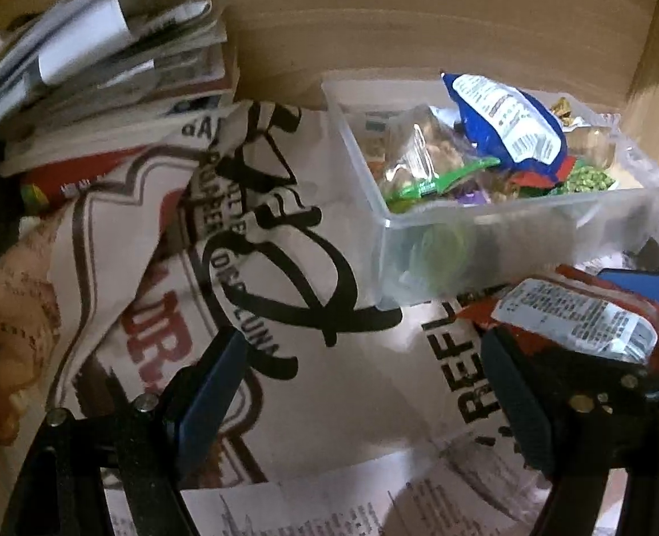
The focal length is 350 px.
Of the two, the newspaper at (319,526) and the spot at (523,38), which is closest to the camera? the newspaper at (319,526)
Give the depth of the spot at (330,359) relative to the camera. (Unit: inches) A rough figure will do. 7 inches
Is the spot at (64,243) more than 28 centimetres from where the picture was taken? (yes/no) no
